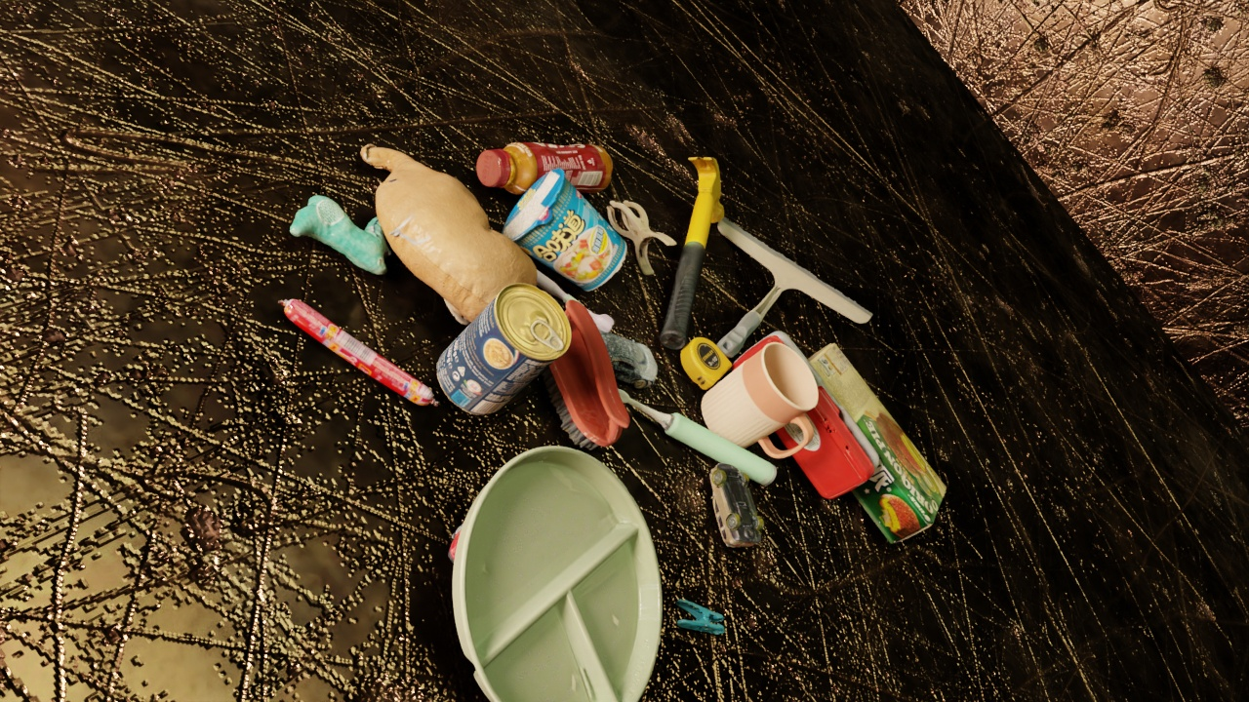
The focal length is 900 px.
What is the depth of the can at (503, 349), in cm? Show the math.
Opposite edges: (446, 395), (556, 301)
Physical size ~ 12.8 cm
Size in pixels = sqrt((556 - 446)**2 + (395 - 301)**2) = 145 px
Distance from the camera = focal length * physical size / size in pixels = 900 * 12.8 / 145 = 79.4 cm
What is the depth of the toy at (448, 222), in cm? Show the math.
Opposite edges: (363, 146), (496, 294)
Physical size ~ 19.0 cm
Size in pixels = sqrt((496 - 363)**2 + (294 - 146)**2) = 199 px
Distance from the camera = focal length * physical size / size in pixels = 900 * 19.0 / 199 = 85.9 cm
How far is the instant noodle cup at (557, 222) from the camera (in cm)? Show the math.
Opposite edges: (524, 192), (607, 282)
Physical size ~ 13.0 cm
Size in pixels = sqrt((607 - 524)**2 + (282 - 192)**2) = 122 px
Distance from the camera = focal length * physical size / size in pixels = 900 * 13.0 / 122 = 95.9 cm
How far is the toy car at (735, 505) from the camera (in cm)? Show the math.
Opposite edges: (719, 463), (747, 546)
Physical size ~ 9.2 cm
Size in pixels = sqrt((747 - 719)**2 + (546 - 463)**2) = 88 px
Distance from the camera = focal length * physical size / size in pixels = 900 * 9.2 / 88 = 94.1 cm
